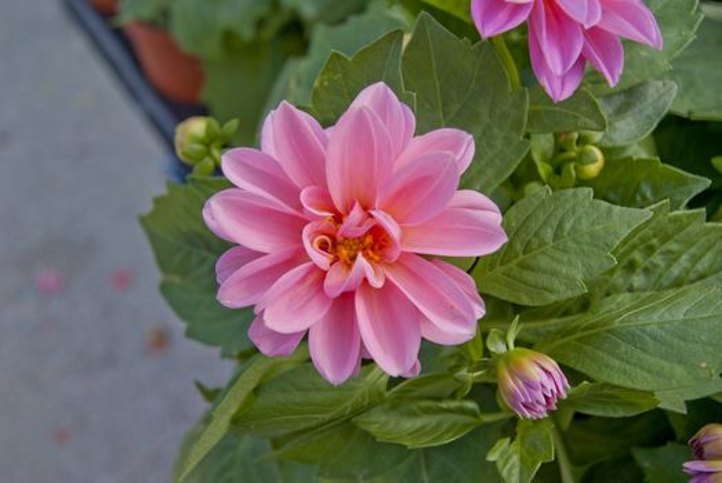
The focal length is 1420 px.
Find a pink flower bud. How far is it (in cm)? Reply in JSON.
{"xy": [530, 382], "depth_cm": 47.0}
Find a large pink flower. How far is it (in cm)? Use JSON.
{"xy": [352, 235], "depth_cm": 45.5}
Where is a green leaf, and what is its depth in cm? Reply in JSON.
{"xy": [467, 100], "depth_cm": 52.0}
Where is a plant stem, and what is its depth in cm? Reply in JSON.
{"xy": [507, 61], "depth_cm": 53.8}
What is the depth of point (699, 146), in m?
0.613
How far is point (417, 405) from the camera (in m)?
0.527
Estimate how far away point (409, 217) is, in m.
0.453
